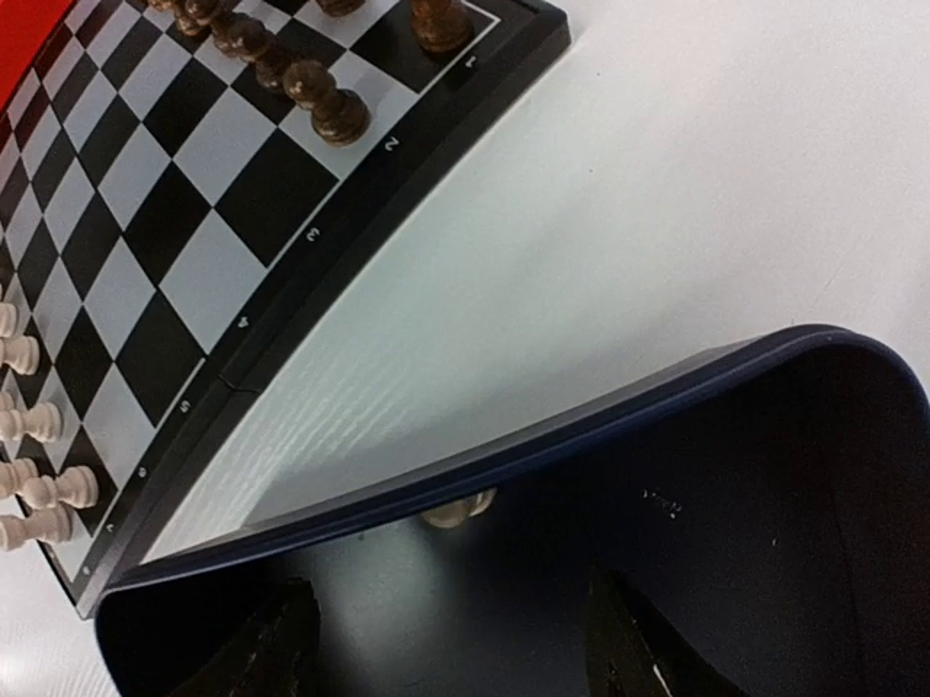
the square at (214, 275) up/down from approach axis (gripper frame) (mm): up: 48
the board at (185, 228) offset from fingertips (mm): left: 84, up: 60, forward: 82
viewer distance to the square at (214, 275) (mm): 135
gripper advance to level with the pawn at (47, 526) (mm): 36
left/right shift for the square at (214, 275) (mm): left: 69
the pawn at (47, 526) offset left or right (mm): left: 156
